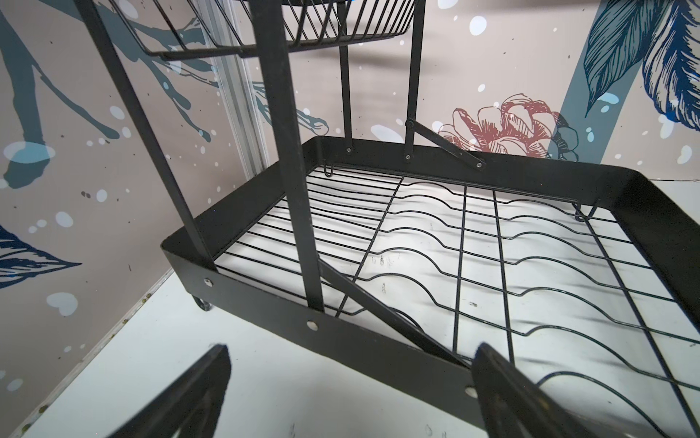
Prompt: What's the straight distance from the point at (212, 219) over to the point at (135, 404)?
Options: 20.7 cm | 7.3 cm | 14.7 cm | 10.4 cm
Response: 14.7 cm

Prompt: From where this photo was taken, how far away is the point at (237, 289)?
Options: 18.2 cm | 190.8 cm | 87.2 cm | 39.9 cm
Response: 18.2 cm

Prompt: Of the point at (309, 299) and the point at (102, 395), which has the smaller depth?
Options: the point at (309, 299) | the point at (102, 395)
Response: the point at (309, 299)

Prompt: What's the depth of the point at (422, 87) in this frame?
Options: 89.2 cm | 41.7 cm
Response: 41.7 cm

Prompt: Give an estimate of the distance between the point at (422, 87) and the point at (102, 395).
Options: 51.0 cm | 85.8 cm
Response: 51.0 cm

